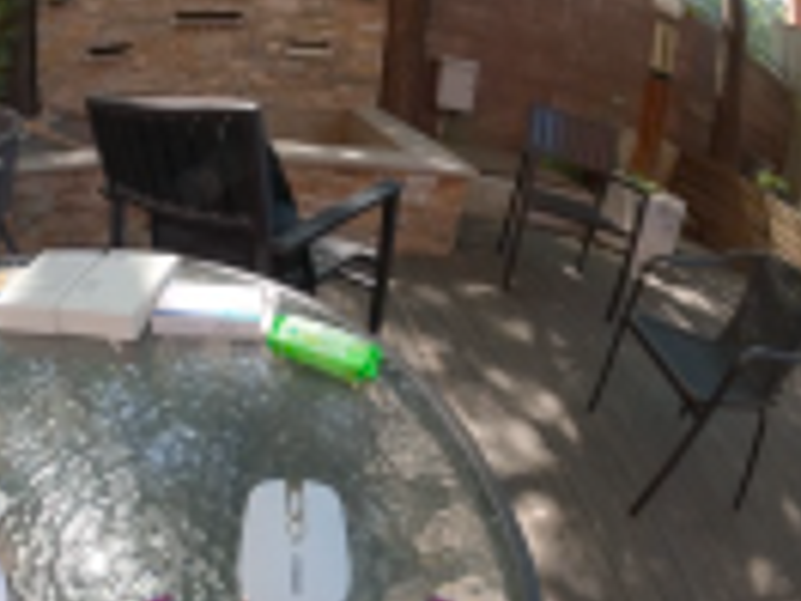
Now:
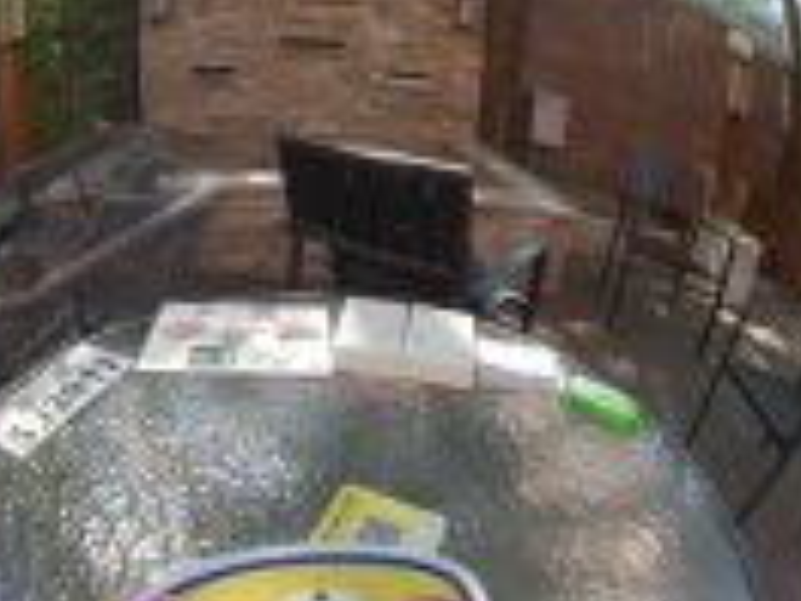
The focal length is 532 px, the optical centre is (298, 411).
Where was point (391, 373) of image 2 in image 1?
[48, 328]
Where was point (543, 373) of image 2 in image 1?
[239, 314]
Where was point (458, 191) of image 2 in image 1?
[246, 130]
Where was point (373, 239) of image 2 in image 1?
[175, 195]
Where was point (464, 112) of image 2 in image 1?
[365, 78]
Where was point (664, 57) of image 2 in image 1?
[586, 21]
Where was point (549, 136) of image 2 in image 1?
[456, 100]
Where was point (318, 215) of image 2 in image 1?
[129, 177]
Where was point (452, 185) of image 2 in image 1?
[239, 124]
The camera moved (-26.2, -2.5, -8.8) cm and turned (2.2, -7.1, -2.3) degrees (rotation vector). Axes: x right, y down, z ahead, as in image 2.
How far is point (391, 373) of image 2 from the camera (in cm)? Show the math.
In image 1: (48, 328)
Lens distortion: too large to triangulate
Depth ~ 55.2 cm
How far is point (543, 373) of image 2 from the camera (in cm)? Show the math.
In image 1: (239, 314)
Lens distortion: too large to triangulate
Depth ~ 54.8 cm
